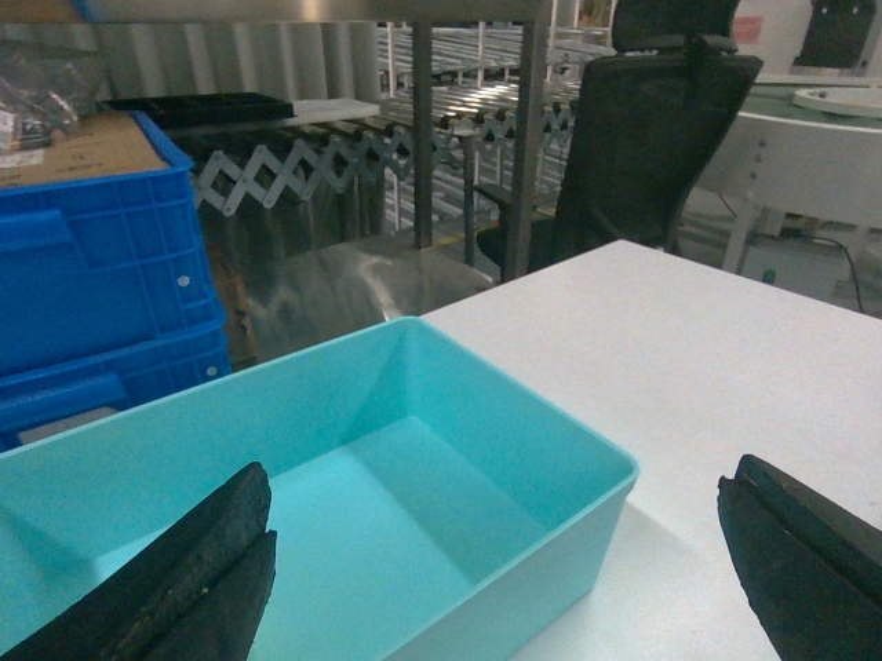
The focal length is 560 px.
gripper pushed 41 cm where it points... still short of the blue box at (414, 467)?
No.

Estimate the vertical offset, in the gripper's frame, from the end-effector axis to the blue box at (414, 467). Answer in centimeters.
24.7 down

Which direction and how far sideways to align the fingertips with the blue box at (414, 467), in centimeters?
4.1 to the left

